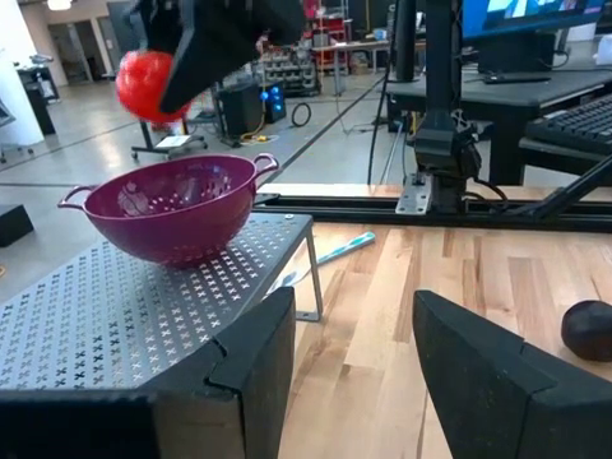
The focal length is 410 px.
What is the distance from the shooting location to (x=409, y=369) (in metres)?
0.411

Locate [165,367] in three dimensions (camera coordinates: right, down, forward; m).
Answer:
(-0.090, 0.088, 0.264)

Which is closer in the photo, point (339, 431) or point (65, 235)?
point (339, 431)

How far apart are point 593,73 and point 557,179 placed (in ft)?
1.080

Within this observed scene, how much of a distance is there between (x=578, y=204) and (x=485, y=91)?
1.236 feet

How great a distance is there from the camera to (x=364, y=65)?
5.055 meters

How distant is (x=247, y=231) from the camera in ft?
1.409

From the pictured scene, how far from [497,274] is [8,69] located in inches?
222.88

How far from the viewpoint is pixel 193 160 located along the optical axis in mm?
431

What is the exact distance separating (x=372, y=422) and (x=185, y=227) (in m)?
0.234

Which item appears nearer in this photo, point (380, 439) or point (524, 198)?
point (380, 439)

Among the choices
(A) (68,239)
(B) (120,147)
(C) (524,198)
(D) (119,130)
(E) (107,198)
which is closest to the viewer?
(E) (107,198)

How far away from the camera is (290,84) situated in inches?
192.26

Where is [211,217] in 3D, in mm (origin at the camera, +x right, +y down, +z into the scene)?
(-75, -9, 331)

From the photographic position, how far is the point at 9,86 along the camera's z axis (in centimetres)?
462.3

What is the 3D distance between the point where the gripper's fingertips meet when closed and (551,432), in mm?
60

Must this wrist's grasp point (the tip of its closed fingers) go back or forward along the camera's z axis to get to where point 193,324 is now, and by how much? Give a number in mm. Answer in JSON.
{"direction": "forward", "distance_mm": 192}

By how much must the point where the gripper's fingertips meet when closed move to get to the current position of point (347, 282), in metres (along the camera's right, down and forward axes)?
(0.043, 0.052, 0.449)

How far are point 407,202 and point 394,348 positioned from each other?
1.087 feet

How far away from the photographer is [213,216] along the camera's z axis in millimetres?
332

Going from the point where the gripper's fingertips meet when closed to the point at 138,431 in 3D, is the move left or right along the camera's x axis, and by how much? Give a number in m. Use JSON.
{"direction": "left", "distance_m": 0.028}

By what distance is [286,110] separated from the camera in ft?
16.138

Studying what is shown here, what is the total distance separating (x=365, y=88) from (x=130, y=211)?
17.126ft

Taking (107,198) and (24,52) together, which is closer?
(107,198)

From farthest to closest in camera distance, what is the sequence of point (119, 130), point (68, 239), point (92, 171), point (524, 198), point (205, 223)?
point (119, 130)
point (92, 171)
point (68, 239)
point (524, 198)
point (205, 223)

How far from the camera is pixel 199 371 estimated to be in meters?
0.063

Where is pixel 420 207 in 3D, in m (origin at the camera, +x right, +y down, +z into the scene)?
(0.191, -0.037, 0.685)
